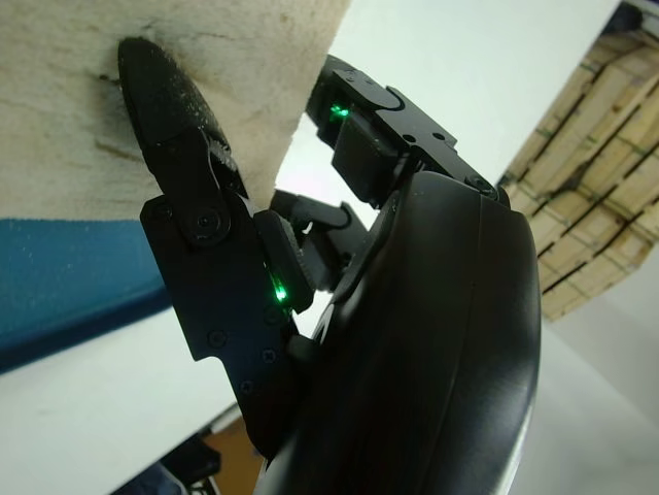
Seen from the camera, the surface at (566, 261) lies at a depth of 2.69 meters.
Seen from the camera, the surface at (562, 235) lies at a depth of 2.62 meters.
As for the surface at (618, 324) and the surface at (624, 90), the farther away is the surface at (618, 324).
